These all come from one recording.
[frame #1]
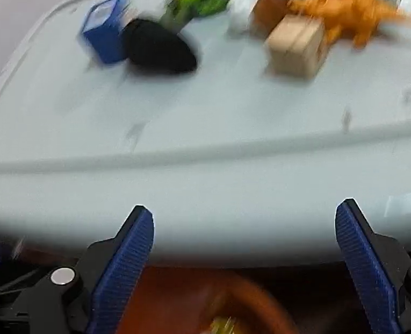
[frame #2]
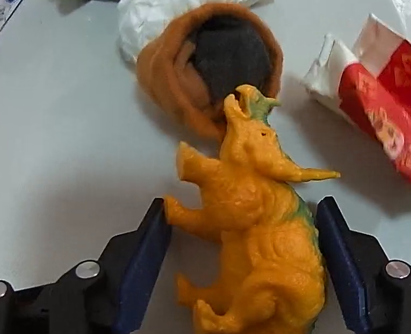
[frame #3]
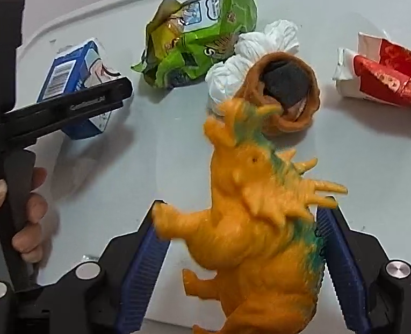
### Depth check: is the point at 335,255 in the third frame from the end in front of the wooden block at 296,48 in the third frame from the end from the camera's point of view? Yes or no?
Yes.

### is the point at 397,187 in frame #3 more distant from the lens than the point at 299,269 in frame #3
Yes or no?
Yes.

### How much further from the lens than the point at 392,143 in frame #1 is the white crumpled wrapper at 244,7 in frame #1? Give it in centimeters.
10.3 centimeters.

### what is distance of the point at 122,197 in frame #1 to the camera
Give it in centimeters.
24.0 centimeters.

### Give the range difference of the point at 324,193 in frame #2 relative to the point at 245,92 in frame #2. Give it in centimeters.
2.3 centimeters.

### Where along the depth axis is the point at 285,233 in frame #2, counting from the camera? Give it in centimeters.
8.9 centimeters.

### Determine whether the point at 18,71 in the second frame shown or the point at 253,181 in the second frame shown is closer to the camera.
The point at 253,181 in the second frame shown.

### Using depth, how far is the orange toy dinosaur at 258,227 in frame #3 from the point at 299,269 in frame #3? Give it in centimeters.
1.9 centimeters.

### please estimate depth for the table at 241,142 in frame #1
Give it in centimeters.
23.1 centimeters.

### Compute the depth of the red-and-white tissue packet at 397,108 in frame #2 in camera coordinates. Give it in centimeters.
9.4 centimeters.

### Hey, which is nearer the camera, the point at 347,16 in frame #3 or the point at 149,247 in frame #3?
The point at 149,247 in frame #3.

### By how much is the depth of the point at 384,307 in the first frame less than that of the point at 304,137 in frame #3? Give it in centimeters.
14.3 centimeters.

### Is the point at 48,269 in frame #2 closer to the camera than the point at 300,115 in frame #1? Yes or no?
Yes.

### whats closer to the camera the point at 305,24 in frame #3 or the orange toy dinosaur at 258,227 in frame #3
The orange toy dinosaur at 258,227 in frame #3.

